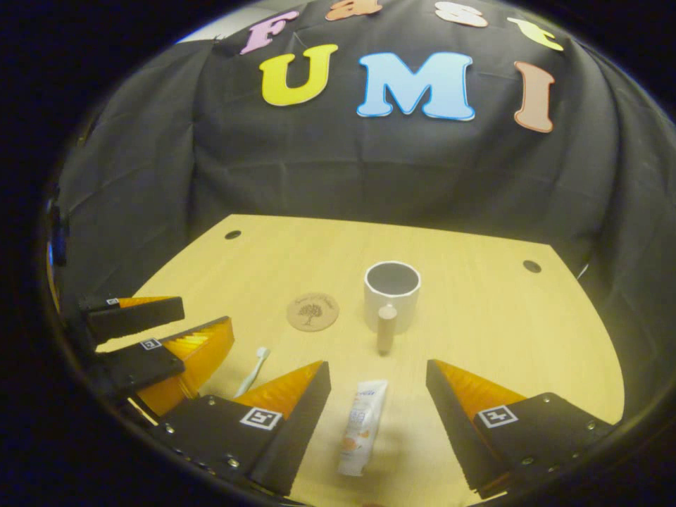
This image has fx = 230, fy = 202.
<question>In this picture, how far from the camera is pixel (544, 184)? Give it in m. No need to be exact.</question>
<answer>0.43 m.</answer>
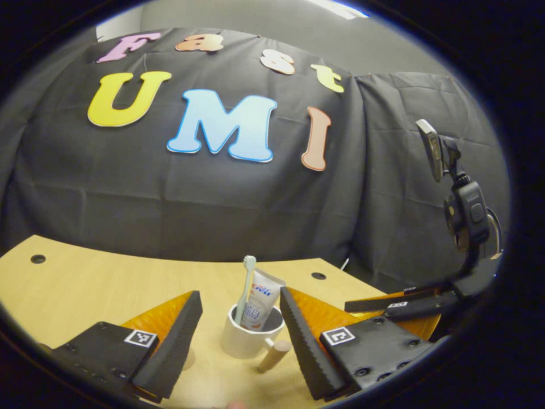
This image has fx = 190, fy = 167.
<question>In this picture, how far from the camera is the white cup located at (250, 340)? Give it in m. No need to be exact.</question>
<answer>0.19 m.</answer>
